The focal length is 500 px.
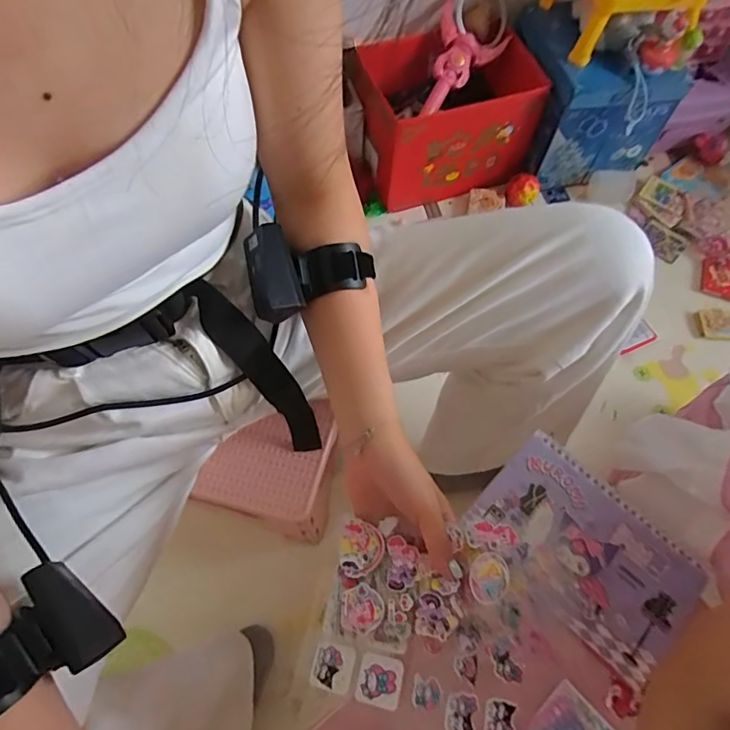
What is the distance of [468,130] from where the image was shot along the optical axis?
88.5 cm

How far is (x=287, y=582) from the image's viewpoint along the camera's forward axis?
70.6 cm

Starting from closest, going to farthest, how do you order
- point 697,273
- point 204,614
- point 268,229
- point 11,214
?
point 11,214, point 268,229, point 204,614, point 697,273

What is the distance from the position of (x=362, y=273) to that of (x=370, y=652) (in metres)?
0.28

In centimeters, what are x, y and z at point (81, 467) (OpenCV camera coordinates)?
(-21.8, 7.9, 38.7)

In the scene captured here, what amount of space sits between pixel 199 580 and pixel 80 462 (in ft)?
1.19

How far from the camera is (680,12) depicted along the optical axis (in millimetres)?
824

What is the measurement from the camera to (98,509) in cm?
40.3

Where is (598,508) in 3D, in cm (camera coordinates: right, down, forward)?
(22.3, 13.7, 48.1)

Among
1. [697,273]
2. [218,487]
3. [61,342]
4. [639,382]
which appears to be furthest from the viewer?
[697,273]

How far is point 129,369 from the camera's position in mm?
368

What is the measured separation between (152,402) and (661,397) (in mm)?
780

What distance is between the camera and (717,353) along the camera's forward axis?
88.4 centimetres

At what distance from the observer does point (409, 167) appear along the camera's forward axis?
2.953 ft

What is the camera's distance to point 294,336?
47.0cm

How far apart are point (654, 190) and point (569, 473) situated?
816mm

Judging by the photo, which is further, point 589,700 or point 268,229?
point 589,700

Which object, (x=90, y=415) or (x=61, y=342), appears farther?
(x=90, y=415)

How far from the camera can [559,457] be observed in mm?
504

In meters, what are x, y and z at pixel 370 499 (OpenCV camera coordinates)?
(0.004, 0.106, 0.397)

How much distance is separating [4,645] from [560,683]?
408 mm

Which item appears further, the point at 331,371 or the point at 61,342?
the point at 331,371

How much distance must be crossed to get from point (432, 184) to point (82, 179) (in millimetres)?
819
